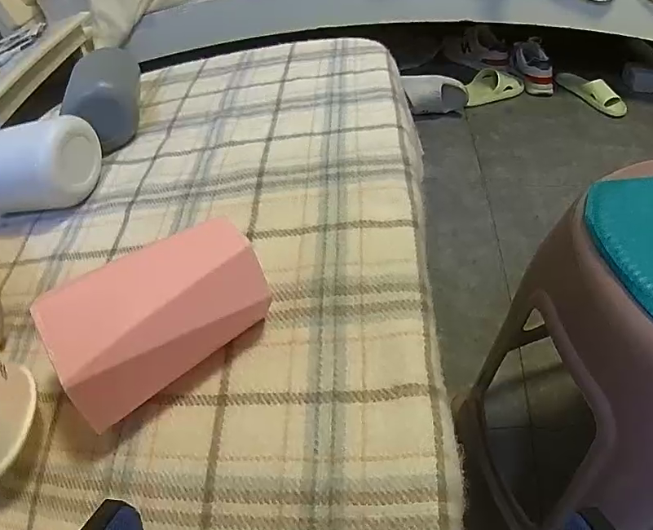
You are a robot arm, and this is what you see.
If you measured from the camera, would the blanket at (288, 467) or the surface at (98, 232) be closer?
The blanket at (288, 467)
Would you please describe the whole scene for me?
The photo shows an indoor room with a surface covered in cream plaid fabric, holding a pink faceted object and white and grey rounded objects. To the right is a pinkish-brown stool on a grey tiled floor. Several shoes and slippers are on the floor in the background.
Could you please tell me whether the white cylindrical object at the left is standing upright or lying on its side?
It is lying on its side.
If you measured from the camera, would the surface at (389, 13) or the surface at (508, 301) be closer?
The surface at (508, 301)
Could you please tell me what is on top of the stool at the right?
A teal cushion or pad
